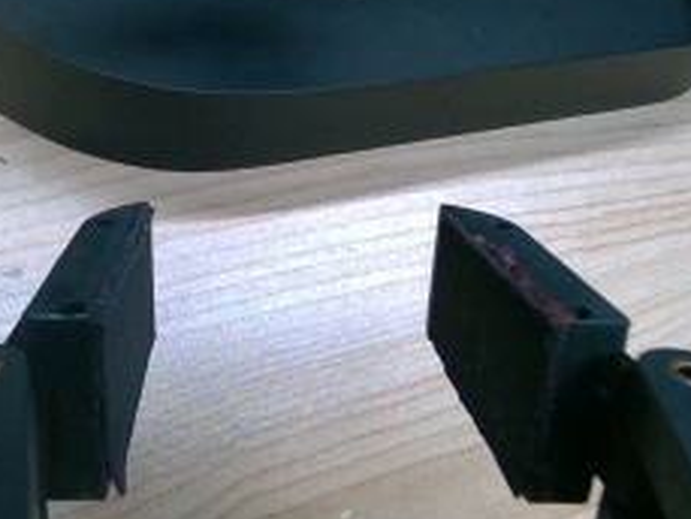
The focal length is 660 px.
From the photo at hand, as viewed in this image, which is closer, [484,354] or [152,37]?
[484,354]

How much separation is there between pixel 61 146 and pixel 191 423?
0.076m

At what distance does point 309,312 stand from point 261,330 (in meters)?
0.013

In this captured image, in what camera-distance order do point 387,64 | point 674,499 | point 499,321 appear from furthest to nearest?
point 387,64, point 499,321, point 674,499

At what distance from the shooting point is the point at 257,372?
14.4 centimetres

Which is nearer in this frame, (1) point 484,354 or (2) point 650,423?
(2) point 650,423

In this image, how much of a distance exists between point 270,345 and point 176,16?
4.06 inches

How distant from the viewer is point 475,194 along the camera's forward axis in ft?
0.628

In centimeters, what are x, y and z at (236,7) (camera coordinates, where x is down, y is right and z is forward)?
(-7.7, -3.3, 19.4)

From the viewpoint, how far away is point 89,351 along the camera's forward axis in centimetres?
7.0

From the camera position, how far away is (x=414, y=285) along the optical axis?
0.169m

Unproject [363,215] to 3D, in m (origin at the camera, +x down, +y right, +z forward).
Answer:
(-0.012, 0.004, 0.174)

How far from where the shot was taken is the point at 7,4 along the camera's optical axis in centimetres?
16.6

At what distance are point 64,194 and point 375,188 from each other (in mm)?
81

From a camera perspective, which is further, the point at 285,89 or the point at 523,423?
the point at 285,89

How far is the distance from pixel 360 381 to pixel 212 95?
0.235 ft

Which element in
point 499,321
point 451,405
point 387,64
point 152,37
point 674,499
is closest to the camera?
point 674,499

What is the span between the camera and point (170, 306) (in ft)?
0.471

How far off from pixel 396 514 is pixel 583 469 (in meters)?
0.066

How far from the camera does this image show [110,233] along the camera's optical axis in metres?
0.089

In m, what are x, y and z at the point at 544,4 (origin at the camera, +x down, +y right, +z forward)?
(-0.092, 0.071, 0.246)

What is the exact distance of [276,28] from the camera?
195 mm

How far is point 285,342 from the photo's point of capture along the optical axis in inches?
5.88
